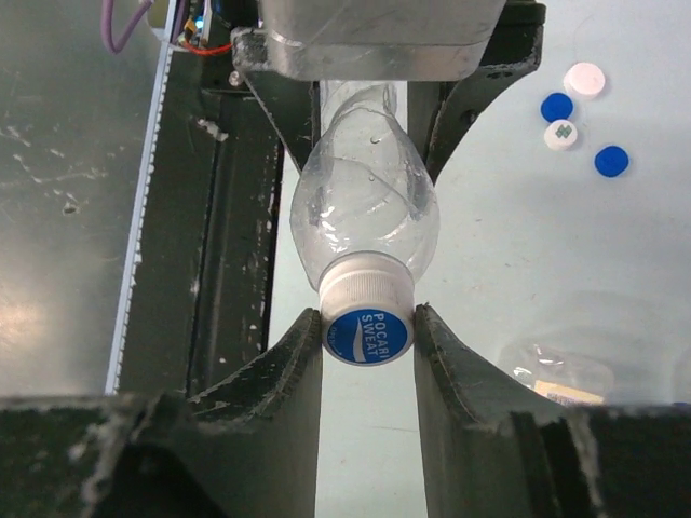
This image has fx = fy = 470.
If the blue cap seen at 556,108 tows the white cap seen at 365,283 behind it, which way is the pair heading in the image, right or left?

right

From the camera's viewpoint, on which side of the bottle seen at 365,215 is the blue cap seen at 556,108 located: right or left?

right

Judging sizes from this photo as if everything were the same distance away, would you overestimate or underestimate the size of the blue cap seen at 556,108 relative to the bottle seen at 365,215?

underestimate

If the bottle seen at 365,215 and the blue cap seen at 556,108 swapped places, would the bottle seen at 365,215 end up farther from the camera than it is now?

yes

